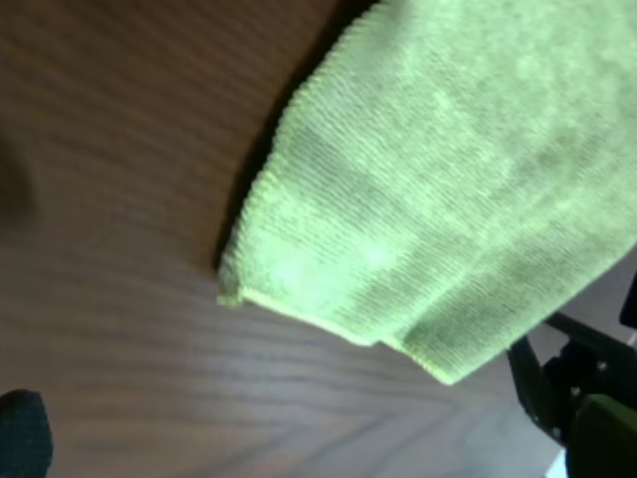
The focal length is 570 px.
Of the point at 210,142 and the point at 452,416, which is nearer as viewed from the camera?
the point at 210,142

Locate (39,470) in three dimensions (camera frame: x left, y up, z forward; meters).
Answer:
(0.047, -0.039, 0.094)

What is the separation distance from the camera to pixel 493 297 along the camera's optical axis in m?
0.27

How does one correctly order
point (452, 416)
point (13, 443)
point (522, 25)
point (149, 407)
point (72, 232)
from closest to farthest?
point (13, 443), point (72, 232), point (149, 407), point (522, 25), point (452, 416)

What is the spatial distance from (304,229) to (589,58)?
0.466 feet

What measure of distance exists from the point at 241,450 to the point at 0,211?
149 mm

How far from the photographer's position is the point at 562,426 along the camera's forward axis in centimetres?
31.9

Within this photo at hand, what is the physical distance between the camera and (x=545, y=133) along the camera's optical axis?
0.772 feet

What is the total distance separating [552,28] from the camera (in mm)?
208

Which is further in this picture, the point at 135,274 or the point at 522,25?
the point at 522,25

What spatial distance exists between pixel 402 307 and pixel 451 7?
4.68 inches

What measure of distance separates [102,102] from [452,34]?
4.57 inches

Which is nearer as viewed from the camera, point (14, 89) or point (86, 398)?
point (14, 89)

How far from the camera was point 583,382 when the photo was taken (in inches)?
12.78

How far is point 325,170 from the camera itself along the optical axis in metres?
0.17

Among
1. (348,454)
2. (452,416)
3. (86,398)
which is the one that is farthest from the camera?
(452,416)

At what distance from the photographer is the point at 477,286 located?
0.862ft

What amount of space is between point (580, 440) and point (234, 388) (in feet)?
0.43

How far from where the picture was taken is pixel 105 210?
130 mm

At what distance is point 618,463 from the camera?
0.08 metres

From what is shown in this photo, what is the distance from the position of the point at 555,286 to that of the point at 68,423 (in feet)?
0.71

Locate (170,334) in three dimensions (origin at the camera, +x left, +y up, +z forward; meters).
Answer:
(0.043, -0.028, 0.165)

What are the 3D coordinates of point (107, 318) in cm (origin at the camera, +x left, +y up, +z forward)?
(5.5, -2.0, 14.6)
